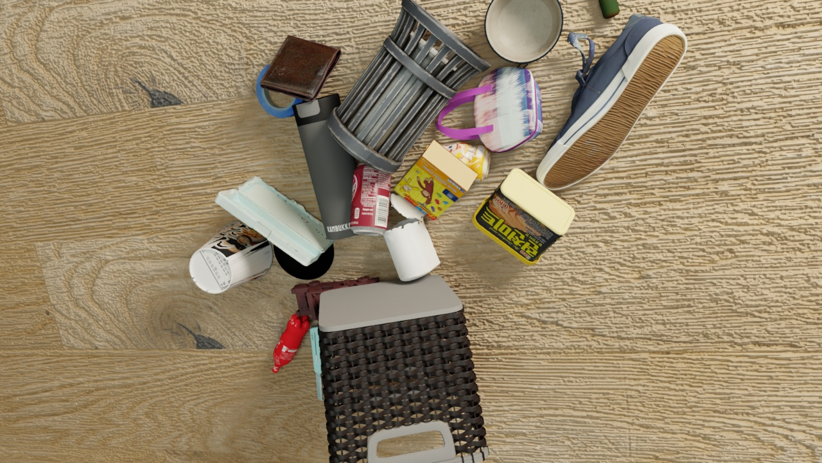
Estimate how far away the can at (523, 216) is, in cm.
95.3
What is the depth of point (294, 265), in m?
1.074
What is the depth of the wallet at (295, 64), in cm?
98.1
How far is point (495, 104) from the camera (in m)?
0.913
